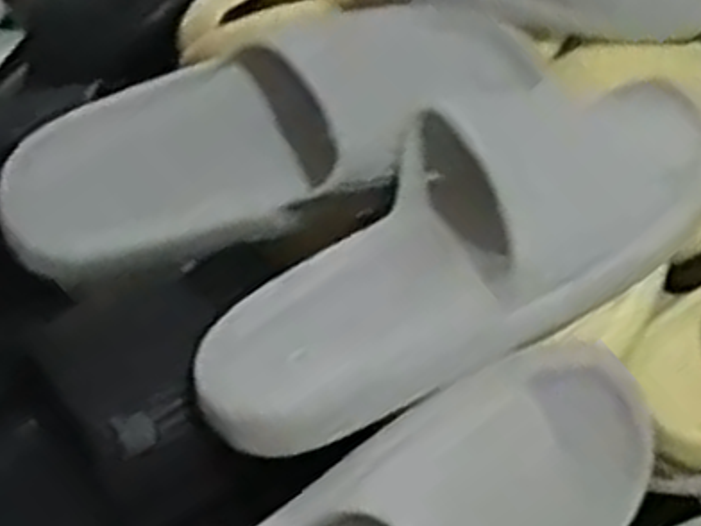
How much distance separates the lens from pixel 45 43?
88.9cm

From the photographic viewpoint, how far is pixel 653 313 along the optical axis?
0.640 m

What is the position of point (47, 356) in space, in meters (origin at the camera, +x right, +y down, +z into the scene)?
(-0.143, 0.044, 0.636)

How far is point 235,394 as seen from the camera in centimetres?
58.1

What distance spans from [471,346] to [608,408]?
0.215 ft

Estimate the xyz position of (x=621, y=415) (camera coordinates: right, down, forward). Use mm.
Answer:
(117, 66, 579)

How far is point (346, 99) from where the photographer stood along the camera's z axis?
642 millimetres

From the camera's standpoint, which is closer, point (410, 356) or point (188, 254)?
point (410, 356)

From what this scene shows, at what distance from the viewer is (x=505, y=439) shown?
55.4 centimetres

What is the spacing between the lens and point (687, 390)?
2.078 ft

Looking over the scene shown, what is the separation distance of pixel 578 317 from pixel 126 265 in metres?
0.217

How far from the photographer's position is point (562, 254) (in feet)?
1.984

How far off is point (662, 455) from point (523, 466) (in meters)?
0.094

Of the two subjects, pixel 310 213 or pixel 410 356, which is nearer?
pixel 410 356

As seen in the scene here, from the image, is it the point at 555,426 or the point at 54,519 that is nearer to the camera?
the point at 555,426

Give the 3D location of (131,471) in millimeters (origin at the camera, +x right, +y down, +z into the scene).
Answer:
(-100, 95, 612)

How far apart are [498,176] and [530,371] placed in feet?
0.329

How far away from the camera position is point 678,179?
0.617 meters

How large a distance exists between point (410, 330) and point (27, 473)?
0.659 feet

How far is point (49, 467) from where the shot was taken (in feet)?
2.095

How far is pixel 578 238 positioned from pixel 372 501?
0.156m
